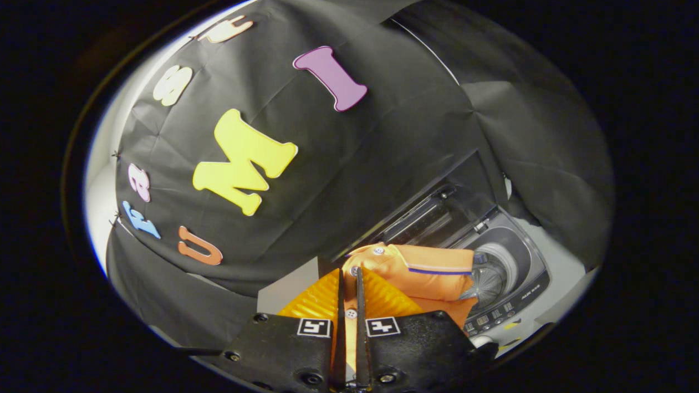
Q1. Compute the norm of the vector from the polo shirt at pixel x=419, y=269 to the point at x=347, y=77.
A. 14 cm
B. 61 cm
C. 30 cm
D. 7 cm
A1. B. 61 cm

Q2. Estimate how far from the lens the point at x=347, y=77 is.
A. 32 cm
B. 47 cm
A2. B. 47 cm

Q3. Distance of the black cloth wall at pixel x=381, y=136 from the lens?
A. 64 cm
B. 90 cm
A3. A. 64 cm

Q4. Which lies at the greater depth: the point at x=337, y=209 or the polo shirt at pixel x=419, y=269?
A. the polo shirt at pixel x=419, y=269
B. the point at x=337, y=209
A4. B. the point at x=337, y=209

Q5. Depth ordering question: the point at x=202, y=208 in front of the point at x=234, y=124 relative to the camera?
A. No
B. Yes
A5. A. No

